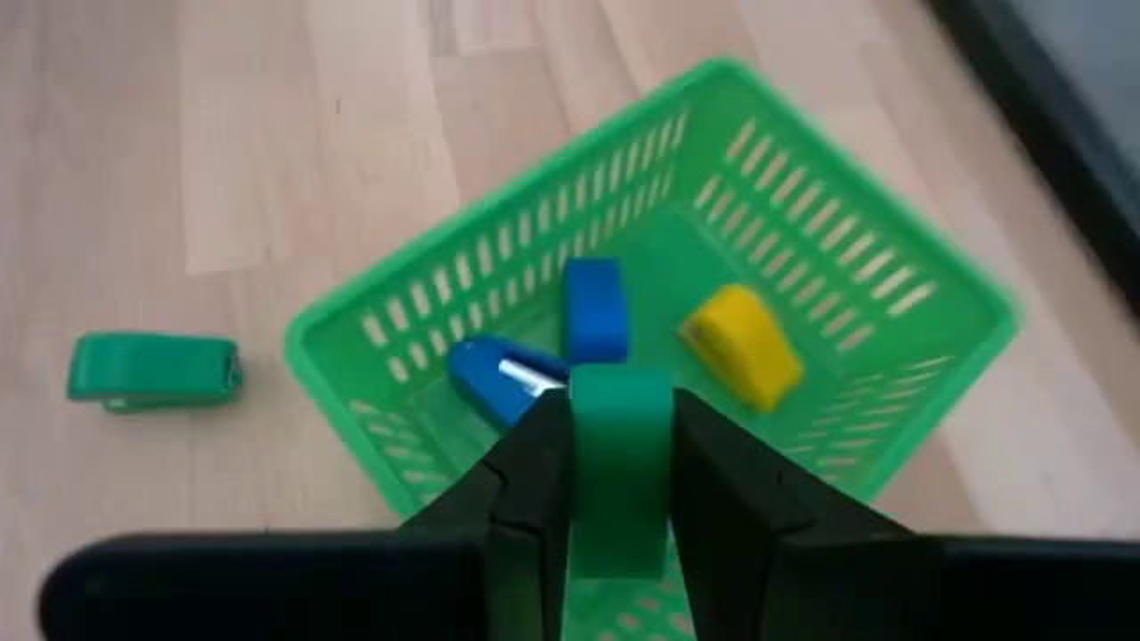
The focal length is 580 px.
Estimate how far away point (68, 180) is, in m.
0.196
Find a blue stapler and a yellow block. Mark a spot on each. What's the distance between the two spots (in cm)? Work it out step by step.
Blue stapler: at (504, 373), depth ≈ 16.7 cm
Yellow block: at (731, 330), depth ≈ 17.2 cm
Difference in the image plane ≈ 6.8 cm
Depth difference = 17.2 - 16.7 = 0.5 cm
Total distance = sqrt(difference in the image plane^2 + depth difference^2) = sqrt(6.8^2 + 0.5^2) = 6.8 cm
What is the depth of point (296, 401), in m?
0.177
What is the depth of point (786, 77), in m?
0.249
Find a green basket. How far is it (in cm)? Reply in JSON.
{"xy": [702, 189], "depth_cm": 20.3}
